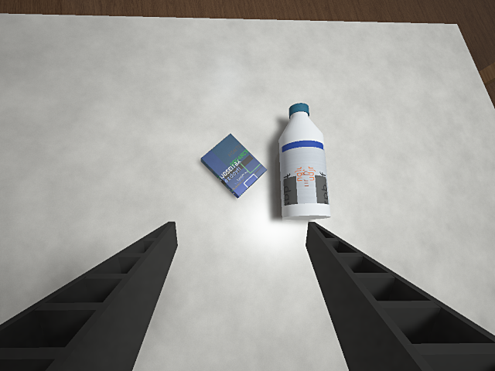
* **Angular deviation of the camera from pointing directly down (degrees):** 17
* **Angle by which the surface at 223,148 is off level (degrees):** 0
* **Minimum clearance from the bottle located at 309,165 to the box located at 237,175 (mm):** 19
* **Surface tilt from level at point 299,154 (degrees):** 30
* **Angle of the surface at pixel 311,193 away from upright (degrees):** 81
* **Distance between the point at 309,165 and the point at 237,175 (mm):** 101
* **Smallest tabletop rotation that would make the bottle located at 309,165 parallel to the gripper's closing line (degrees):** 90
